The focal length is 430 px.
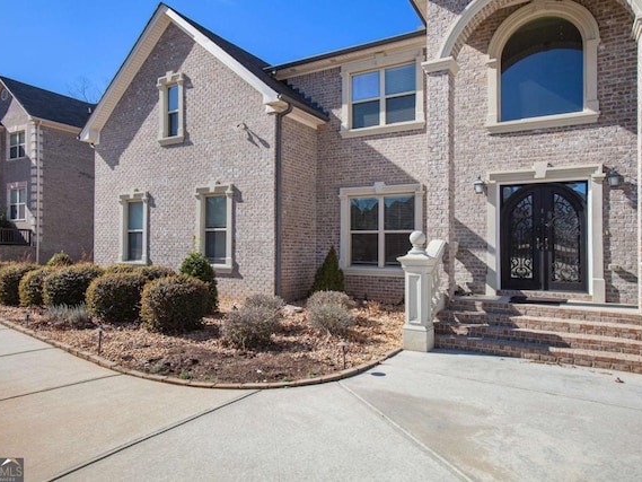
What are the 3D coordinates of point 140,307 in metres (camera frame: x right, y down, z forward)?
(-3.54, 1.30, 8.33)

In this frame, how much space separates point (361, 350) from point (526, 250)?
4.59 metres

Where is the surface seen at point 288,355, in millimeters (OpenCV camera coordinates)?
(-465, 1613, 6058)

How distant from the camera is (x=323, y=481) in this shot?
302 centimetres

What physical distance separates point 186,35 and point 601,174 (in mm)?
11148

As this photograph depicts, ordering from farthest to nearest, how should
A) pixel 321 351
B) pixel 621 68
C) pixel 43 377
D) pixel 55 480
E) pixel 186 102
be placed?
1. pixel 186 102
2. pixel 621 68
3. pixel 321 351
4. pixel 43 377
5. pixel 55 480

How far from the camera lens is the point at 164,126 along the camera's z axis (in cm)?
1277

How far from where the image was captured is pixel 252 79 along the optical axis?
1077 centimetres

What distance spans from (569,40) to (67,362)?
10.7 meters

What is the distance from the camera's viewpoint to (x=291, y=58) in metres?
12.4

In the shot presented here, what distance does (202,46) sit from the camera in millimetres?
11959

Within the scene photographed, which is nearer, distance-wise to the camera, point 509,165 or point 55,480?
point 55,480

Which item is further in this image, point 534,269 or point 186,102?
point 186,102

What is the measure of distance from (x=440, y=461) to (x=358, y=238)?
8280mm

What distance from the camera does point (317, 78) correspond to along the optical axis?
471 inches

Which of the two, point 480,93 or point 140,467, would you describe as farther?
point 480,93

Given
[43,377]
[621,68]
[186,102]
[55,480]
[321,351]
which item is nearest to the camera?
[55,480]

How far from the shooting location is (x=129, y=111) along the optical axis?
1359 cm

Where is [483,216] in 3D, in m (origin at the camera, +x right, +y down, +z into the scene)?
(3.45, -0.53, 9.19)

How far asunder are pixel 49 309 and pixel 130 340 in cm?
289

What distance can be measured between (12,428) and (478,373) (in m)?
5.19

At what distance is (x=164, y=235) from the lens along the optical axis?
41.6 feet

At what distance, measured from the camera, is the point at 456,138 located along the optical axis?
959cm
